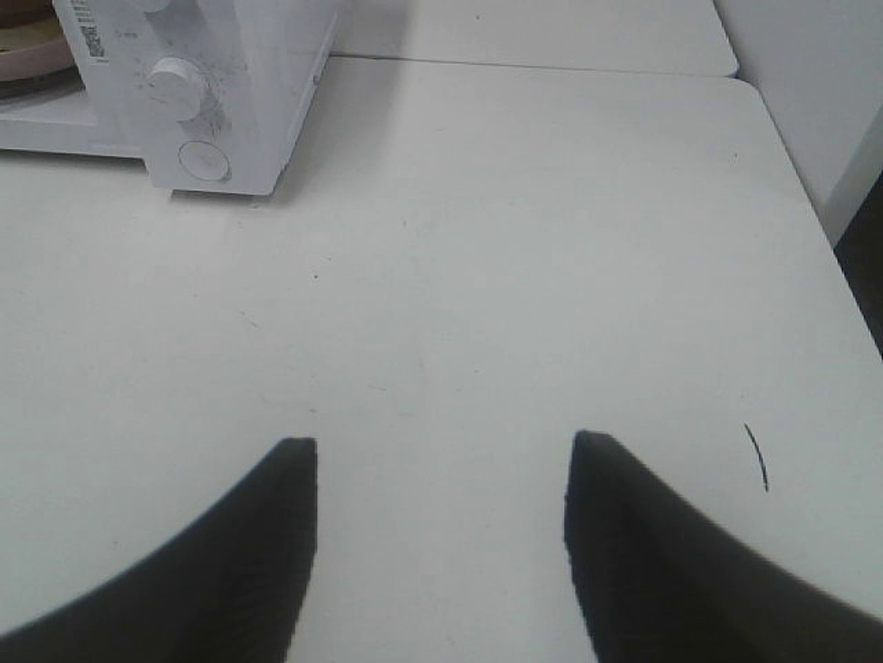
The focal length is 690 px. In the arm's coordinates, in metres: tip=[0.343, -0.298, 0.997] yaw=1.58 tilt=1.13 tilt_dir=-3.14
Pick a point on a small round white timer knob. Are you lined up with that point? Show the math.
Small round white timer knob: at (180, 89)
Spot straight below the gripper: below the picture
Offset right in the picture ≈ -0.158 m
Offset up in the picture ≈ 0.347 m
Picture right, in the arm's axes = (cos(yaw), sin(yaw)) = (cos(1.58), sin(1.58)) = (-0.009, 1.000)
Picture up, in the arm's axes = (-sin(yaw), cos(yaw)) = (-1.000, -0.009)
Move = offset right · picture right + offset up · picture up = -0.158 · (-0.009, 1.000) + 0.347 · (-1.000, -0.009) = (-0.346, -0.161) m
New position = tip + move = (0.343, -0.298) + (-0.346, -0.161) = (-0.003, -0.459) m
Length of the move = √((-0.346)² + (-0.161)²) = 0.382 m
Lined up (within 0.02 m)? 0.382 ≥ 0.02, so no
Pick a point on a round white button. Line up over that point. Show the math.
Round white button: at (203, 159)
Spot straight below the gripper: below the picture
Offset right in the picture ≈ -0.162 m
Offset up in the picture ≈ 0.367 m
Picture right, in the arm's axes = (cos(yaw), sin(yaw)) = (cos(1.58), sin(1.58)) = (-0.009, 1.000)
Picture up, in the arm's axes = (-sin(yaw), cos(yaw)) = (-1.000, -0.009)
Move = offset right · picture right + offset up · picture up = -0.162 · (-0.009, 1.000) + 0.367 · (-1.000, -0.009) = (-0.366, -0.165) m
New position = tip + move = (0.343, -0.298) + (-0.366, -0.165) = (-0.023, -0.463) m
Length of the move = √((-0.366)² + (-0.165)²) = 0.401 m
Lined up before moving (within 0.02 m)? 0.401 ≥ 0.02, so no
